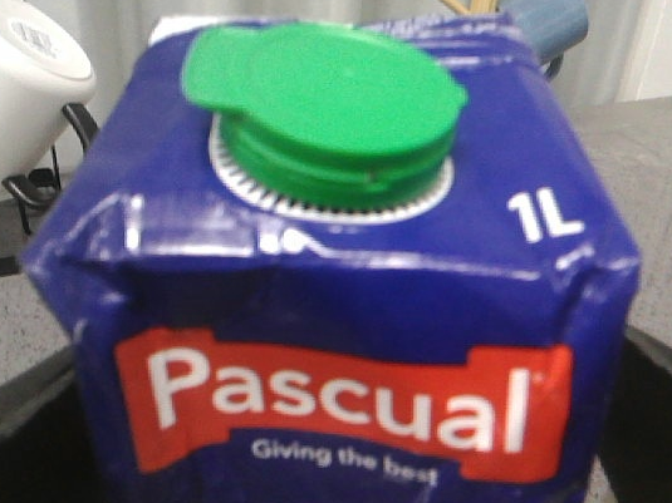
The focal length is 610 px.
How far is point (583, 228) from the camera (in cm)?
6.2
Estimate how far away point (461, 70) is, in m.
0.08
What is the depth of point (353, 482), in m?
0.07
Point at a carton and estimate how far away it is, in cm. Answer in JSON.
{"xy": [338, 325], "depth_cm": 6.0}
